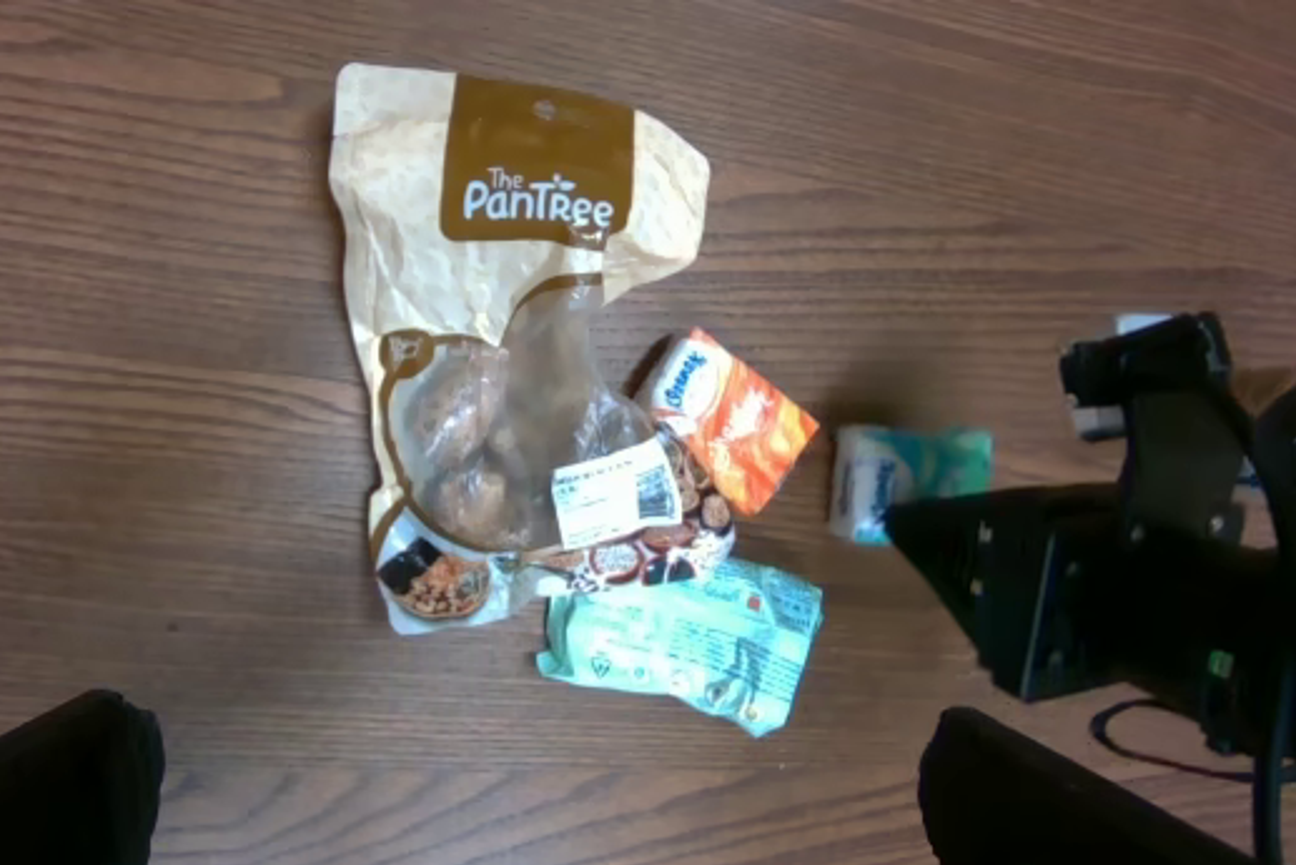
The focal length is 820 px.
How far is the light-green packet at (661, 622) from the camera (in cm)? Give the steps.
Real size ~ 10.6 cm
Endpoints: (569, 597), (806, 663)
Size in the image = sqrt((806 - 569)**2 + (663 - 597)**2) = 246 px
Depth = focal length * real size / size in the image = 820 * 10.6 / 246 = 35.3 cm
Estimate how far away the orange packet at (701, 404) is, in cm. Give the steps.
Real size ~ 7.7 cm
Endpoints: (655, 365), (786, 475)
Size in the image = sqrt((786 - 655)**2 + (475 - 365)**2) = 171 px
Depth = focal length * real size / size in the image = 820 * 7.7 / 171 = 36.9 cm
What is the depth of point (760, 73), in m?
0.387
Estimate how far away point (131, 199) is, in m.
0.317
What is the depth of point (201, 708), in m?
0.323
